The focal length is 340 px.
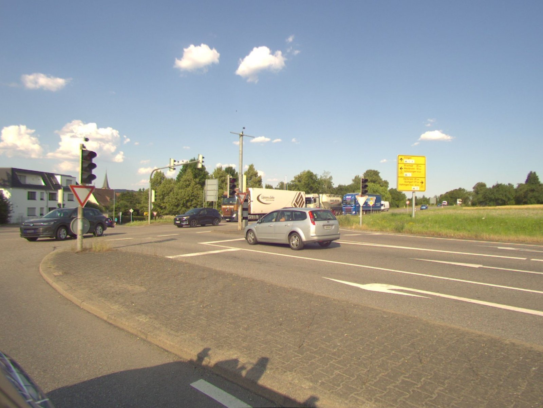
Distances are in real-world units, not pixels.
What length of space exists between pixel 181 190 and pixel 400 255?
5365 centimetres

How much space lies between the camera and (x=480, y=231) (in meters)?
14.7

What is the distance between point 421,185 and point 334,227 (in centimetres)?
1464

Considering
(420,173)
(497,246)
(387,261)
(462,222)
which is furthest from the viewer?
(420,173)

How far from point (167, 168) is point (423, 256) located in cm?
2712

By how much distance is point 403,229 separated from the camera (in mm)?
18584

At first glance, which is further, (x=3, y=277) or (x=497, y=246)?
(x=497, y=246)

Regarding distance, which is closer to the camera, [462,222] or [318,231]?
[318,231]

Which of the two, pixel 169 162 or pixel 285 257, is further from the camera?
pixel 169 162

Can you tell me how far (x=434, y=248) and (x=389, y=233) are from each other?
714cm

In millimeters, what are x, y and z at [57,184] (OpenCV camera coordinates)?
(-44844, -4004, 72624)

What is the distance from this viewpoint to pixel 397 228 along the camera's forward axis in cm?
1860

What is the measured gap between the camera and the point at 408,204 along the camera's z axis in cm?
6612

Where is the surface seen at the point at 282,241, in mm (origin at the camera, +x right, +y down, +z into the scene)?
(418, 1337, 12594)

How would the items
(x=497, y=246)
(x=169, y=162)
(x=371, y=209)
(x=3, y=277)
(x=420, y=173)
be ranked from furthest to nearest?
(x=371, y=209), (x=169, y=162), (x=420, y=173), (x=497, y=246), (x=3, y=277)

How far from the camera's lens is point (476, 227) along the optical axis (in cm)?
1700

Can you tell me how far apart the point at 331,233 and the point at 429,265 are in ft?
13.1

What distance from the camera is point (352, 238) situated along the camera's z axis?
17.1 m

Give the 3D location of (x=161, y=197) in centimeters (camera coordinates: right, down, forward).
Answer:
(-2080, -132, 6486)

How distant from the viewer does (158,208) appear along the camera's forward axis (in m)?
64.0

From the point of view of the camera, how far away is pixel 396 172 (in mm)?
23229

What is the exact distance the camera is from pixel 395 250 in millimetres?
11782

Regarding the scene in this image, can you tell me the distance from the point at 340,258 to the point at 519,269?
440 cm
